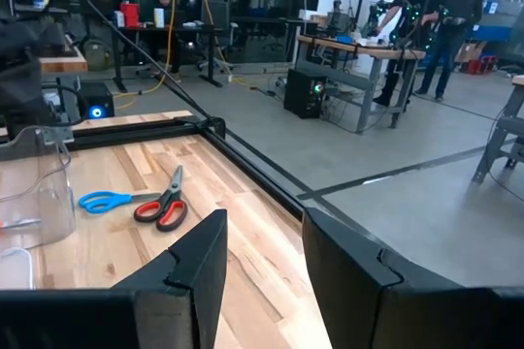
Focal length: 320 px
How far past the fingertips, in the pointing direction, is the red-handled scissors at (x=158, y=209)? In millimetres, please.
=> 333 mm
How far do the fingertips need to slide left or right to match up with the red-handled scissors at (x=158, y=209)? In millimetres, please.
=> Left by 137 mm
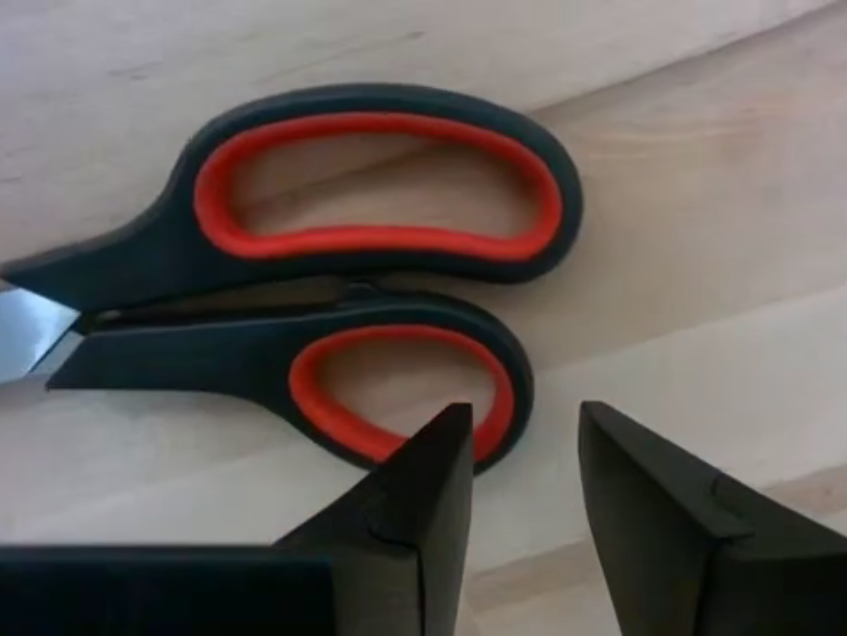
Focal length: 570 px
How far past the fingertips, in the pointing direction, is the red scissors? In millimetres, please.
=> 6 mm
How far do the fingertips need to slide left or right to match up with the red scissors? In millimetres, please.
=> Left by 92 mm
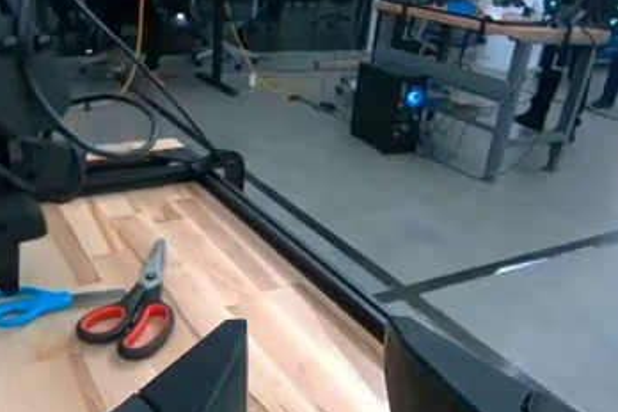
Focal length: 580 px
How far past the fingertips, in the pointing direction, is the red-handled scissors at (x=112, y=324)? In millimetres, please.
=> 340 mm
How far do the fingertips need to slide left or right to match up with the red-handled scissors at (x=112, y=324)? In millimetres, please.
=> Left by 147 mm
